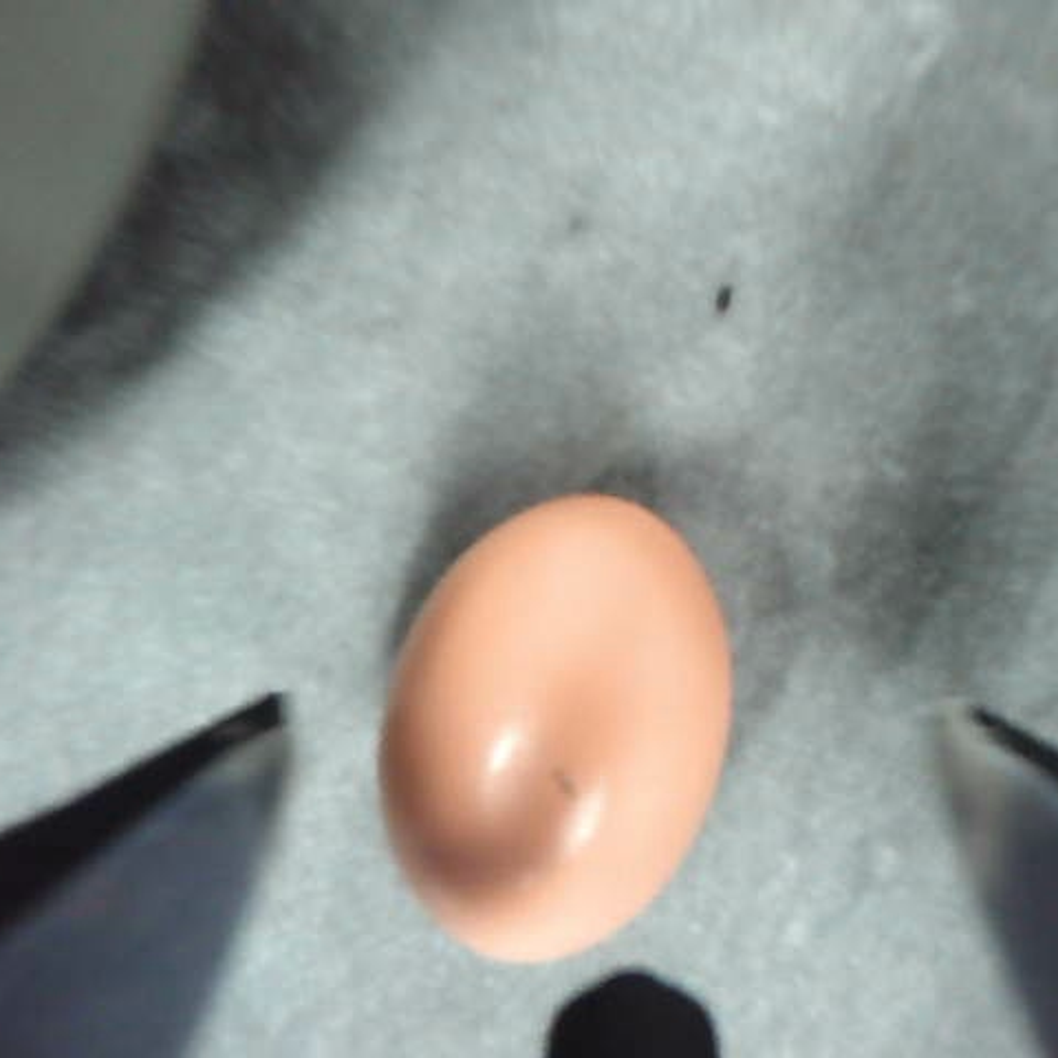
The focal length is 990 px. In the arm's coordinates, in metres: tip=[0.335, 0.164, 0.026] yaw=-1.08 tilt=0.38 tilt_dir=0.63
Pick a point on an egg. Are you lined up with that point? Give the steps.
Egg: pixel (558, 724)
Going straight down, the gripper lands at: (616, 717)
Gap right in the image ≈ -0.006 m
Gap up in the image ≈ 0.003 m
Image right, in the arm's axes = (cos(yaw), sin(yaw)) = (cos(-1.08), sin(-1.08)) = (0.471, -0.882)
Image up, in the arm's axes = (-sin(yaw), cos(yaw)) = (0.882, 0.471)
Move = gap right × image right + gap up × image up = -0.006 × (0.471, -0.882) + 0.003 × (0.882, 0.471) = (0.000, 0.007) m
Goal = tip + move = (0.335, 0.164) + (0.000, 0.007) = (0.335, 0.171) m
Distance to move = √(0.000² + 0.007²) = 0.007 m
Lined up (within 0.02 m)? 0.007 < 0.02, so yes
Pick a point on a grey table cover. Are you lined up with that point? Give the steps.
Grey table cover: pixel (953, 331)
Going straight down, the gripper lands at: (616, 717)
Gap right in the image ≈ 0.048 m
Gap up in the image ≈ 0.055 m
Image right, in the arm's axes = (cos(yaw), sin(yaw)) = (cos(-1.08), sin(-1.08)) = (0.471, -0.882)
Image up, in the arm's axes = (-sin(yaw), cos(yaw)) = (0.882, 0.471)
Move = gap right × image right + gap up × image up = 0.048 × (0.471, -0.882) + 0.055 × (0.882, 0.471) = (0.071, -0.016) m
Goal = tip + move = (0.335, 0.164) + (0.071, -0.016) = (0.406, 0.148) m
Distance to move = √(0.071² + (-0.016)²) = 0.073 m
Lined up (within 0.02 m)? 0.073 ≥ 0.02, so no
